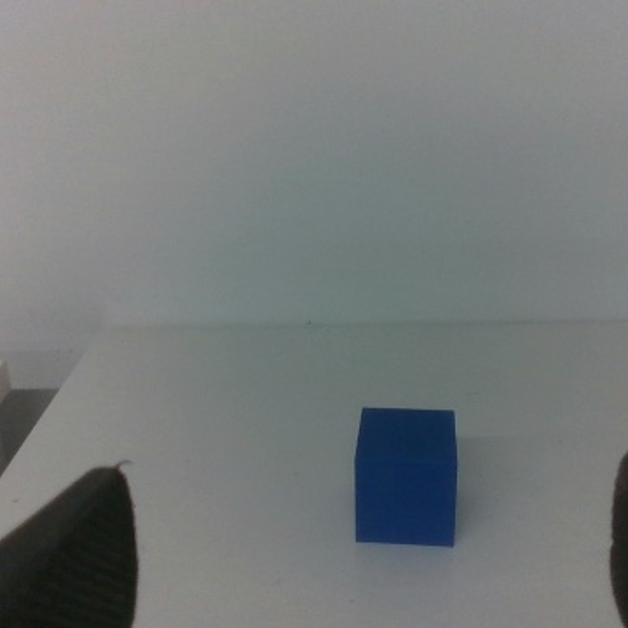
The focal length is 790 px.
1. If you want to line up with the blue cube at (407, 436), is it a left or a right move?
right
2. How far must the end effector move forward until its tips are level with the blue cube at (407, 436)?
about 9.9 inches
